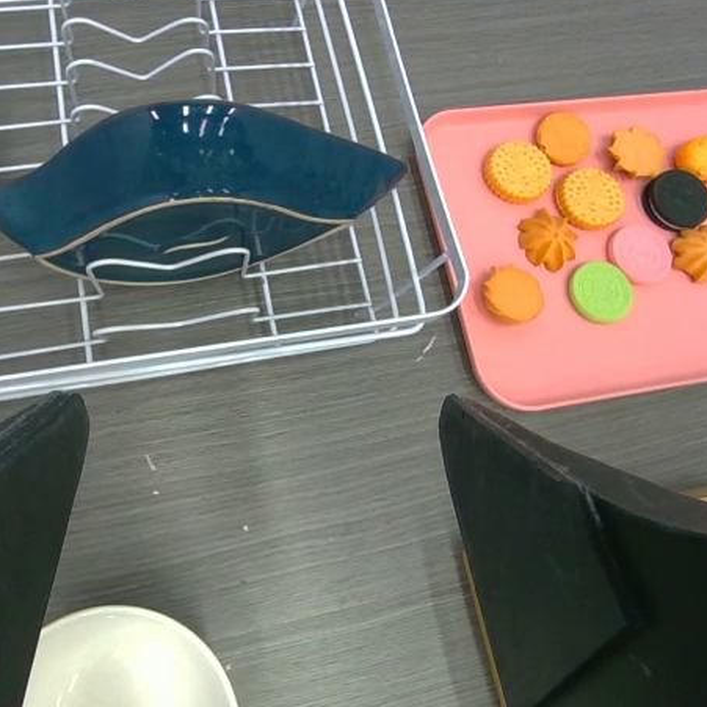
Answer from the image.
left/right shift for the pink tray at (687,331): right: 28.9 cm
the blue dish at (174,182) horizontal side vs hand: left
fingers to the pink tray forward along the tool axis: 18.6 cm
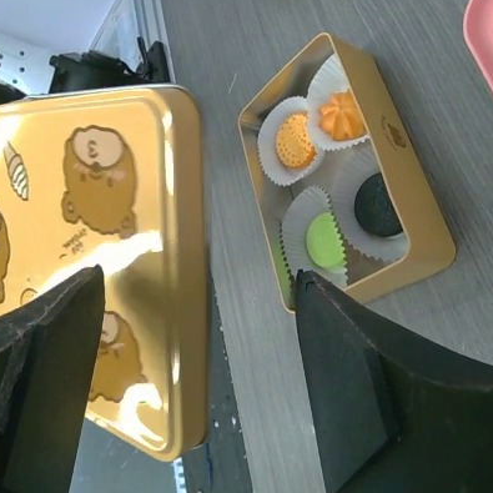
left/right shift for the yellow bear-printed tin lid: left: 5.1 cm
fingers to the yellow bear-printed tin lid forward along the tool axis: 3.5 cm
